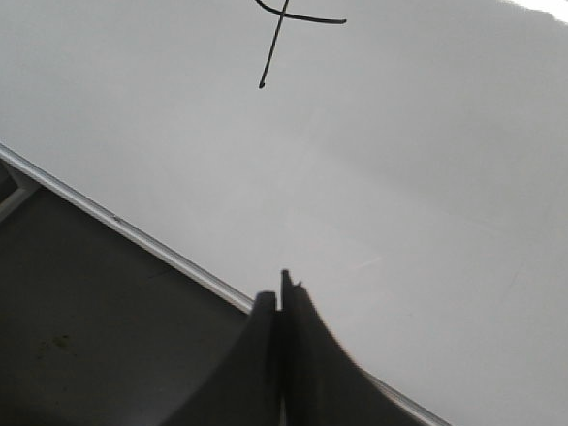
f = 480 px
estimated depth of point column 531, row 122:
0.317 m
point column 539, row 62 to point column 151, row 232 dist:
0.374 m
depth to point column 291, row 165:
0.404 m
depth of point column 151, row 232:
0.497 m
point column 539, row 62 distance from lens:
0.304 m
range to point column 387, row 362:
0.430 m
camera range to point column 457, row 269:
0.374 m
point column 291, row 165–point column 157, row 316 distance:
0.891 m
